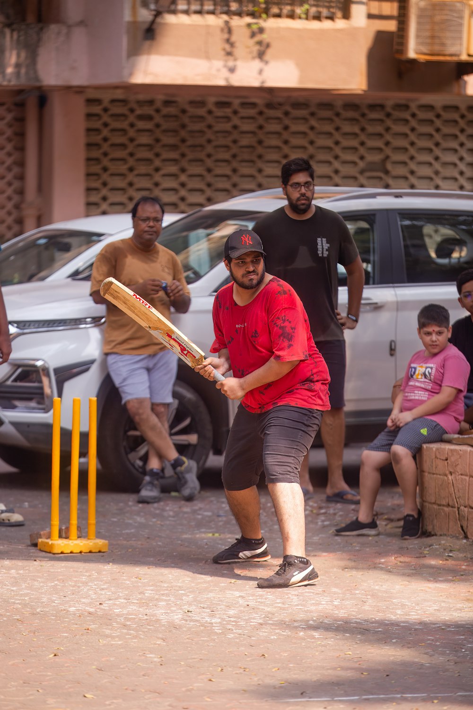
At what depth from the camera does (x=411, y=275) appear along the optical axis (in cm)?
1719

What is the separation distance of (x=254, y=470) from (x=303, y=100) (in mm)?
19858

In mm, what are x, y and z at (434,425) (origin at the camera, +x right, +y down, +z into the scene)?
(1167, 416, 13599)

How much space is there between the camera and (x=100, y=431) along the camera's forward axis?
52.9 feet

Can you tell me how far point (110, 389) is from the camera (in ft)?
52.7

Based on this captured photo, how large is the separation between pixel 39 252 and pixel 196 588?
29.0 ft

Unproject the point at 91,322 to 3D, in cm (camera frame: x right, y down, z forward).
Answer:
(-101, -23, 1612)

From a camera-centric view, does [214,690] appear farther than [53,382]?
No

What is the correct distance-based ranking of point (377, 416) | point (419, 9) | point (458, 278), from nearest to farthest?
point (458, 278) → point (377, 416) → point (419, 9)

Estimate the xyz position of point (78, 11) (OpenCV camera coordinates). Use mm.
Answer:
(-1959, -4249, 28625)

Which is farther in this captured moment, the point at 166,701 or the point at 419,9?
the point at 419,9

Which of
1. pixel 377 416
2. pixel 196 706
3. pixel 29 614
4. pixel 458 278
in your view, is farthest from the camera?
pixel 377 416

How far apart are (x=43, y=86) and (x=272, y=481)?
18.0 m

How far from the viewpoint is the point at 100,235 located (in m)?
19.3

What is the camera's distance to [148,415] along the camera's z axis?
1561 cm

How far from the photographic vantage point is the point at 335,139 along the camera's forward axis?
31792 millimetres

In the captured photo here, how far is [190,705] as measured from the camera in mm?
7673

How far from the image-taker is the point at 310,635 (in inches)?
369

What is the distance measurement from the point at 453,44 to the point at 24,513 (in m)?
15.0

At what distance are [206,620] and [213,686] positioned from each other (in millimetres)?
1763

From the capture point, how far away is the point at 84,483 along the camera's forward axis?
58.3ft

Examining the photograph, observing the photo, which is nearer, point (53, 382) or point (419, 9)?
point (53, 382)

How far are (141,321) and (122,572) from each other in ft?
4.18
